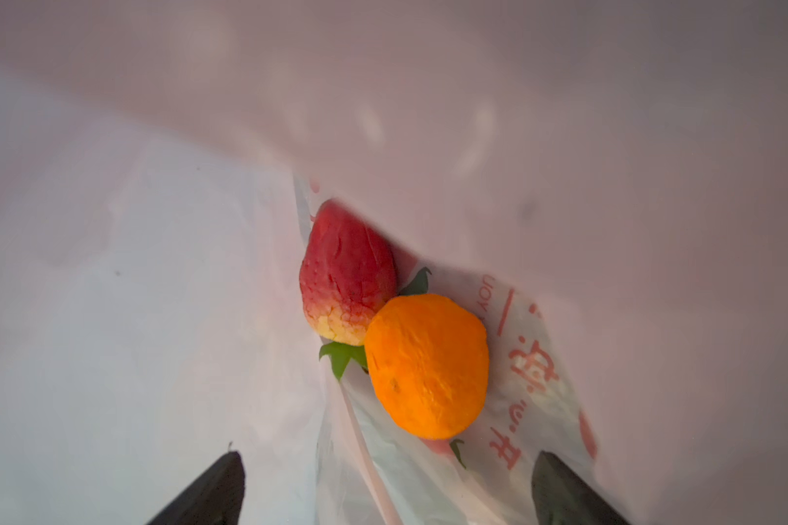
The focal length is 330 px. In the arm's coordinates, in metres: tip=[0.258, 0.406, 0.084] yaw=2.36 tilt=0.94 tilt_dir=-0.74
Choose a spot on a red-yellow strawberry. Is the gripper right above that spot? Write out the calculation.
Red-yellow strawberry: pixel (347, 273)
Spot straight below the gripper: (528, 363)
Gap right in the picture ~ -0.080 m
Gap up in the picture ~ 0.017 m
Picture right, in the arm's axes = (cos(yaw), sin(yaw)) = (cos(2.36), sin(2.36)) = (-0.710, 0.704)
Picture up, in the arm's axes = (-sin(yaw), cos(yaw)) = (-0.704, -0.710)
Move = gap right * picture right + gap up * picture up = -0.080 * (-0.710, 0.704) + 0.017 * (-0.704, -0.710) = (0.045, -0.068) m
New position = tip + move = (0.258, 0.406) + (0.045, -0.068) = (0.303, 0.338) m
Distance to move = sqrt(0.045**2 + (-0.068)**2) = 0.082 m
Lined up (within 0.02 m)? 0.082 >= 0.02, so no
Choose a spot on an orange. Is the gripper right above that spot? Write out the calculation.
Orange: pixel (426, 367)
Spot straight below the gripper: (528, 363)
Gap right in the picture ~ -0.024 m
Gap up in the picture ~ -0.001 m
Picture right, in the arm's axes = (cos(yaw), sin(yaw)) = (cos(2.36), sin(2.36)) = (-0.710, 0.704)
Picture up, in the arm's axes = (-sin(yaw), cos(yaw)) = (-0.704, -0.710)
Move = gap right * picture right + gap up * picture up = -0.024 * (-0.710, 0.704) + (-0.001) * (-0.704, -0.710) = (0.018, -0.016) m
New position = tip + move = (0.258, 0.406) + (0.018, -0.016) = (0.276, 0.390) m
Distance to move = sqrt(0.018**2 + (-0.016)**2) = 0.024 m
Lined up (within 0.02 m)? 0.024 >= 0.02, so no
